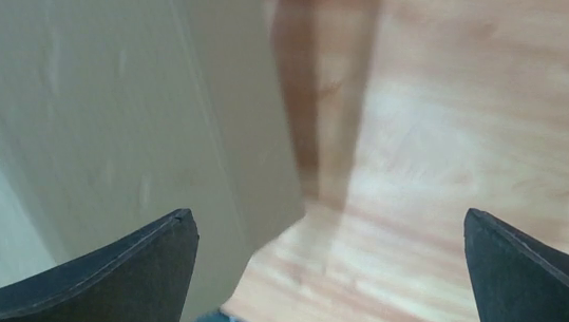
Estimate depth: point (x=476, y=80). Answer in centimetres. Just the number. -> 26
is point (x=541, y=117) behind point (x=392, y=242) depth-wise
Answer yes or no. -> No
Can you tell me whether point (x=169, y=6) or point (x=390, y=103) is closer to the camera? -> point (x=169, y=6)
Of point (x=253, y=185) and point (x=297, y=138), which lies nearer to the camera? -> point (x=253, y=185)
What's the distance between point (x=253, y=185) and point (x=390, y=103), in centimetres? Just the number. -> 10
